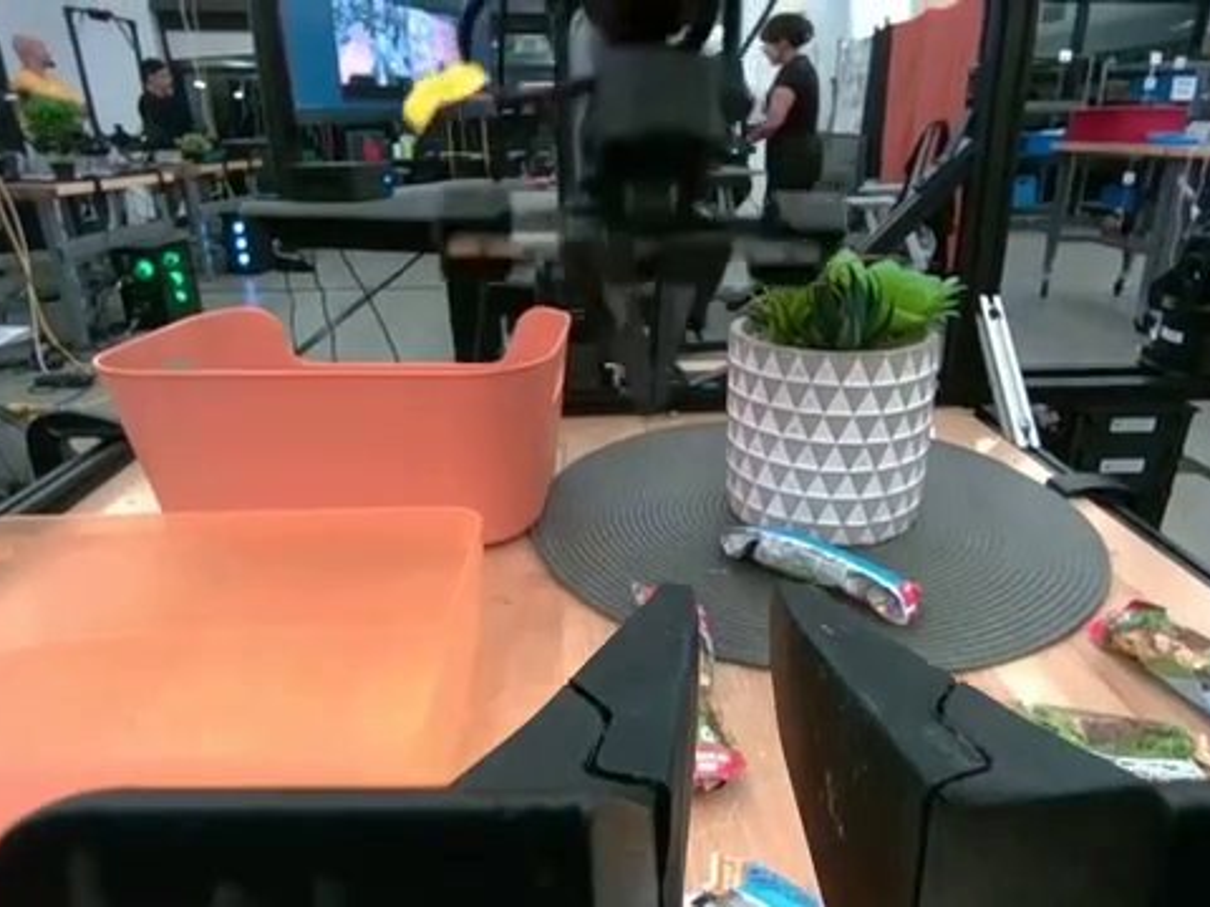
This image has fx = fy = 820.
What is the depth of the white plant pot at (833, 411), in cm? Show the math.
Physical size ≈ 13.0 cm
Opposite edges: (730, 427), (929, 442)
Size in the image = √((929 - 730)² + (442 - 427)²) = 200 px
Depth = focal length × physical size / size in the image = 820 × 13.0 / 200 = 53.3 cm
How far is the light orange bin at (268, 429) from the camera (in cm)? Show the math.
Physical size ≈ 24.8 cm
Opposite edges: (127, 428), (558, 425)
Size in the image = √((558 - 127)² + (428 - 425)²) = 431 px
Depth = focal length × physical size / size in the image = 820 × 24.8 / 431 = 47.2 cm
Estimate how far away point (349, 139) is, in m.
1.22
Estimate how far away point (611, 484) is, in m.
0.60
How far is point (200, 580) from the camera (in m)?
0.42
